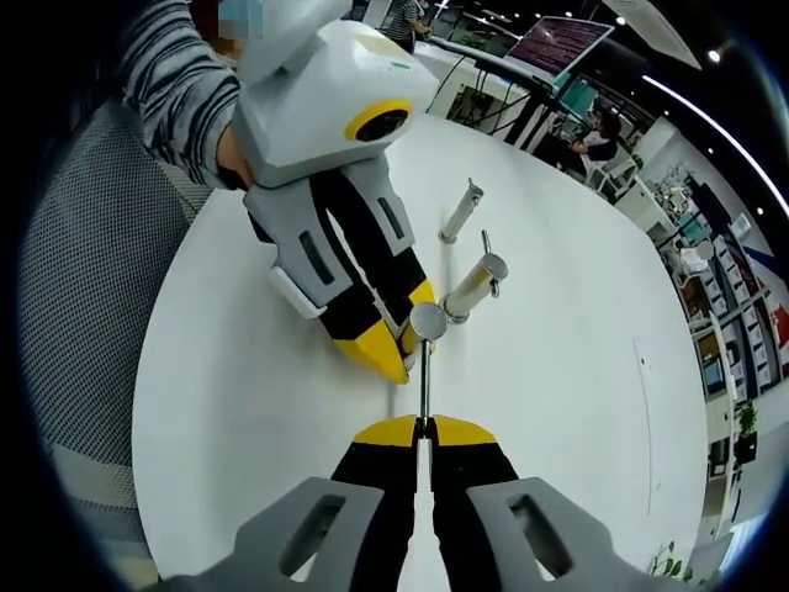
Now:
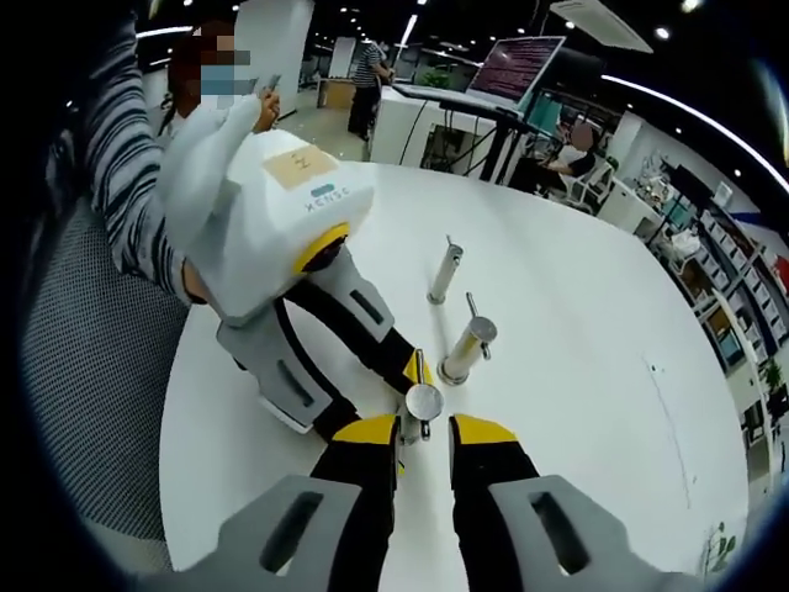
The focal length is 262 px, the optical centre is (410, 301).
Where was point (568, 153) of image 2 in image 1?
[594, 139]
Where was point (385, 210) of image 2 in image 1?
[407, 149]
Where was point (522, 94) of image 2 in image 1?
[561, 69]
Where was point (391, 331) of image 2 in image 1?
[408, 249]
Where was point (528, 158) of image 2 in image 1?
[553, 136]
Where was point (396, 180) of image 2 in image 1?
[423, 124]
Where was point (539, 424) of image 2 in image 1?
[531, 381]
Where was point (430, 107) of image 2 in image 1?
[464, 67]
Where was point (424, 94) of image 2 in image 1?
[463, 50]
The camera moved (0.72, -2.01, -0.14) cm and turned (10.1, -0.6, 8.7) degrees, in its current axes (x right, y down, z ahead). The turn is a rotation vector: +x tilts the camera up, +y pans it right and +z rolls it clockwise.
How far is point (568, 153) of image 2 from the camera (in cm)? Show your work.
Match in image 1: (594, 139)
Lens distortion: too large to triangulate
Estimated depth: about 172.0 cm
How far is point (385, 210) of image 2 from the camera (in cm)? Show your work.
Match in image 1: (407, 149)
Lens distortion: too large to triangulate
Estimated depth: about 34.9 cm
